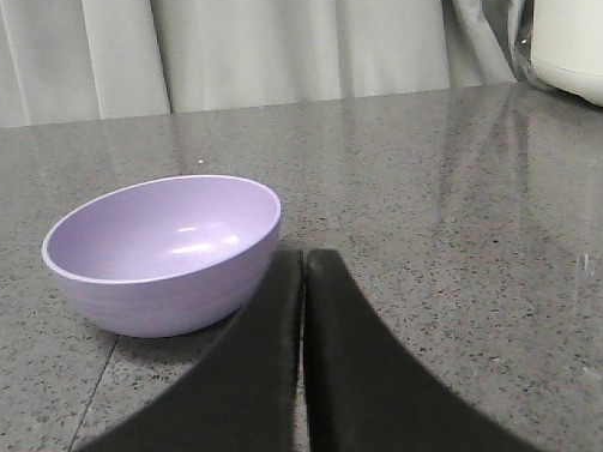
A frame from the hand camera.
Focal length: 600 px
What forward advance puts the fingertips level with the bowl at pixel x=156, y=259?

23.5 centimeters

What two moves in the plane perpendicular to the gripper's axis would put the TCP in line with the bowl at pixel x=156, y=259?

left 9.3 centimeters; down 13.6 centimeters

